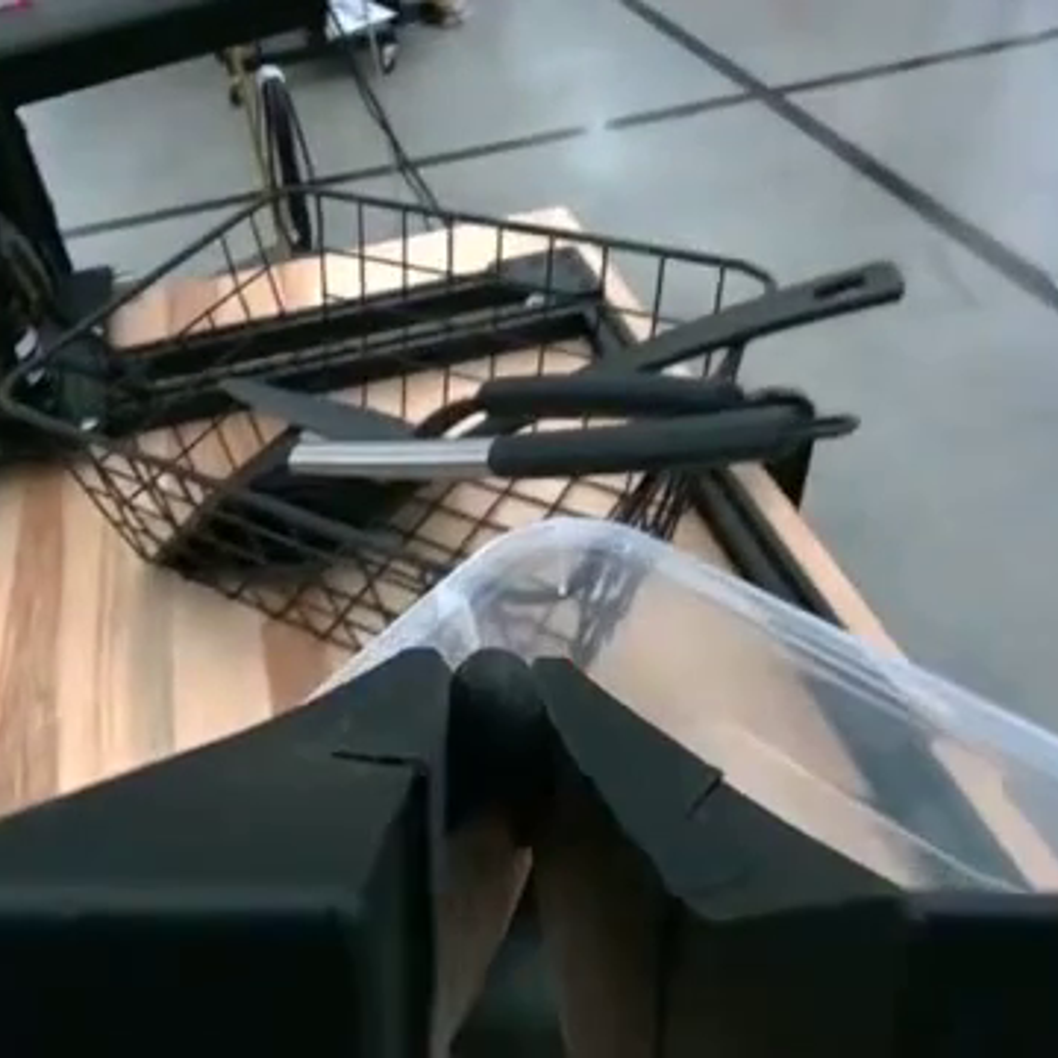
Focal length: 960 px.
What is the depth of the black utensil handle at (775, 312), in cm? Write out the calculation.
Real size ≈ 11.7 cm
Edges: (595, 365), (899, 276)
Size in the image = √((899 - 595)² + (365 - 276)²) = 317 px
Depth = focal length · real size / size in the image = 960 · 11.7 / 317 = 35.4 cm
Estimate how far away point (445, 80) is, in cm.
347.4
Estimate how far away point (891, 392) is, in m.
1.925
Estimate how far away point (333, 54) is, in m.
3.713
